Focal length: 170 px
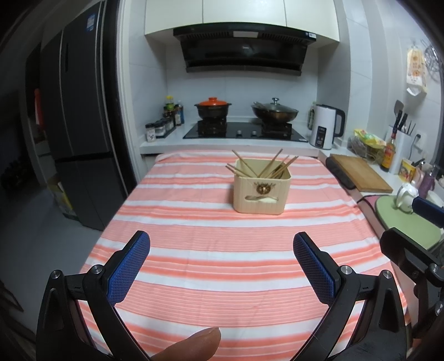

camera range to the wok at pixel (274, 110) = 844 mm
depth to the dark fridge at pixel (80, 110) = 748 mm
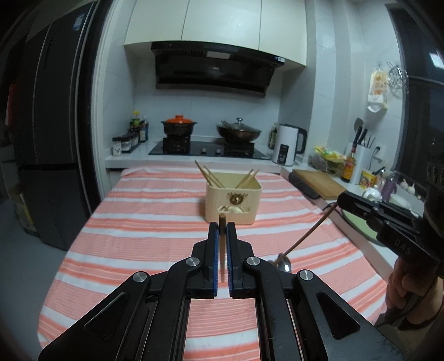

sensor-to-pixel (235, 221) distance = 477 mm
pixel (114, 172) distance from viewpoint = 787 mm
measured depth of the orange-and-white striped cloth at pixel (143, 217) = 461 mm
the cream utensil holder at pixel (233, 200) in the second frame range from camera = 450 mm
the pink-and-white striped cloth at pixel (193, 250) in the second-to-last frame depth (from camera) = 367 mm
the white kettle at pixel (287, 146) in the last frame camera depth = 866 mm
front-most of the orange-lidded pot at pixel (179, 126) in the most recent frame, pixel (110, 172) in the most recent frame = pixel (110, 172) in the most recent frame
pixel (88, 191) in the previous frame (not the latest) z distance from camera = 1070 mm
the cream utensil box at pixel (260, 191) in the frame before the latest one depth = 428 mm
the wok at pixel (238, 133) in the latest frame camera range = 969 mm
